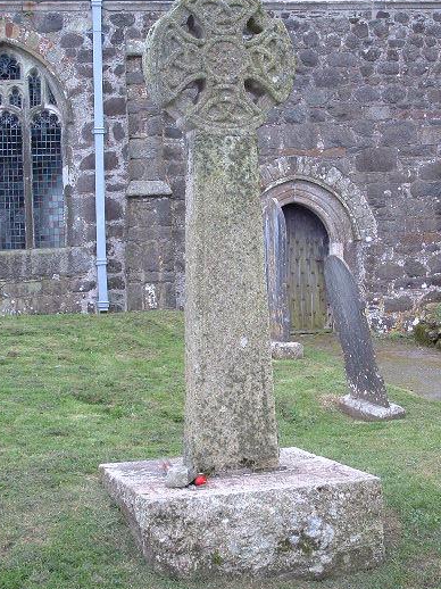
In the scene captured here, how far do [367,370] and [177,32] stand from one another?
4369 mm

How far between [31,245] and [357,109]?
5883 mm

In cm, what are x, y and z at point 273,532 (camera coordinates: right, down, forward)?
(24, 110, 443)

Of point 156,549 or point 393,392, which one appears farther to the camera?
point 393,392

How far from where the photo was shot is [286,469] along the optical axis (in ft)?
16.1

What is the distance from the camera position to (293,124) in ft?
52.2

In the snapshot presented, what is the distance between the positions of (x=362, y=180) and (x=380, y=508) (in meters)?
11.9

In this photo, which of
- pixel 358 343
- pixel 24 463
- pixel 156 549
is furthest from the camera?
pixel 358 343

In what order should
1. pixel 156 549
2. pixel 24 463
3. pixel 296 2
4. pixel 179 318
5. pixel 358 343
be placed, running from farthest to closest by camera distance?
pixel 296 2, pixel 179 318, pixel 358 343, pixel 24 463, pixel 156 549

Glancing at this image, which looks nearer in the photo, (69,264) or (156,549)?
(156,549)

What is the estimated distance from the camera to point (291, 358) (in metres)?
11.5

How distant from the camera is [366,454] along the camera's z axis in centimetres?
646

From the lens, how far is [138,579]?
4.32m

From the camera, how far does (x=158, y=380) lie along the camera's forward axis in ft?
30.9

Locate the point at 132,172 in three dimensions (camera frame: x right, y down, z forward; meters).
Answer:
(-1.39, -1.93, 15.04)

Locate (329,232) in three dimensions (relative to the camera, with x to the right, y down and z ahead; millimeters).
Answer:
(1844, -1052, 16162)

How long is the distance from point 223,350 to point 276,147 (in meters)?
11.4

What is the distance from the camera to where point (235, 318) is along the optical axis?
15.9ft

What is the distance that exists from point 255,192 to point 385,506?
1.89 meters

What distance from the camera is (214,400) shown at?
479 cm

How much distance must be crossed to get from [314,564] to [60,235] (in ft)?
38.1

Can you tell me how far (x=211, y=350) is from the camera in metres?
4.80

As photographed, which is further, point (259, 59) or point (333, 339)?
point (333, 339)
